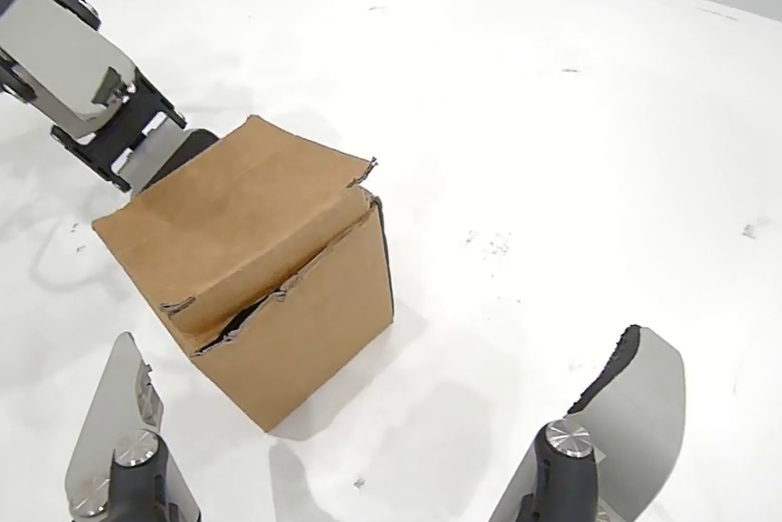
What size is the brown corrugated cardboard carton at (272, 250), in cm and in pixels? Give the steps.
Real size ≈ 10.4 cm
Edges: (202, 154), (351, 357)
Apparent size = √((351 − 202)² + (357 − 154)²) = 252 px
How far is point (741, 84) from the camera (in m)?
0.283
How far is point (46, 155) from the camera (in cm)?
32.9
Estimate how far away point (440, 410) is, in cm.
19.8
